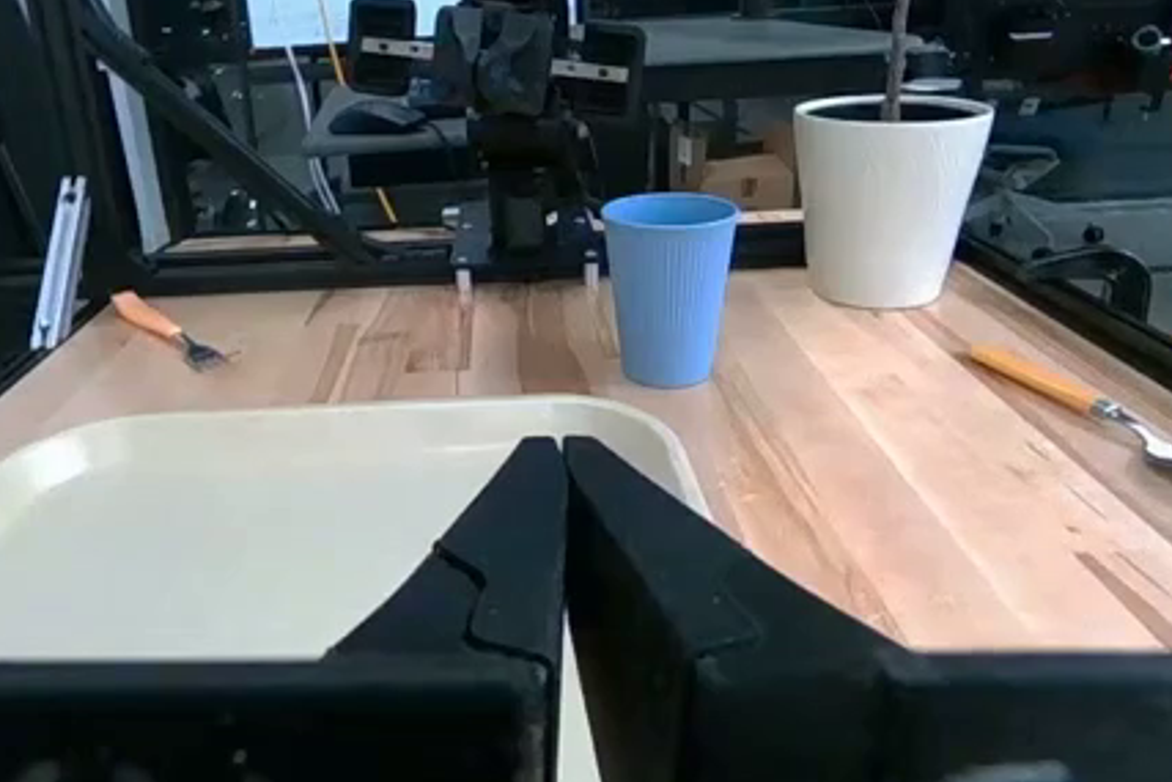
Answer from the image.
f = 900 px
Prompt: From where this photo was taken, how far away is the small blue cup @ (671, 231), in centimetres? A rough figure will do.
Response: The depth is 50 cm.

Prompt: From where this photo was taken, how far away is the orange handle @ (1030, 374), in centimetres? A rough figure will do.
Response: The depth is 52 cm.

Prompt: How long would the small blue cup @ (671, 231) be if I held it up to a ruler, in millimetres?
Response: My estimate is 119 mm.

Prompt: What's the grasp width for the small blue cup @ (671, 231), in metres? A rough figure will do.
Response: Around 0.06 m, I'd say.

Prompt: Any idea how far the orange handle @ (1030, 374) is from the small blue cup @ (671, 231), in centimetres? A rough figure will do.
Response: It's about 23 cm.

